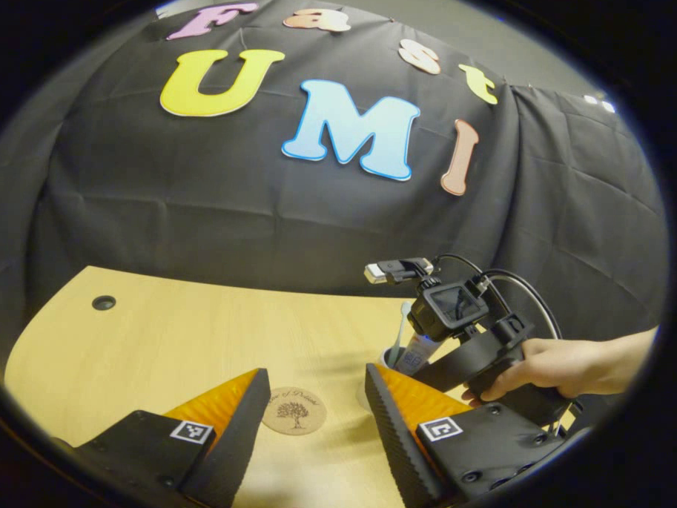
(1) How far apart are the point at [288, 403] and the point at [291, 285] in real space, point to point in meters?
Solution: ~0.494m
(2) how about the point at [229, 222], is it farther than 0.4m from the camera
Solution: Yes.
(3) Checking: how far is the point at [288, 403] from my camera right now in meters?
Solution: 0.297m, roughly.
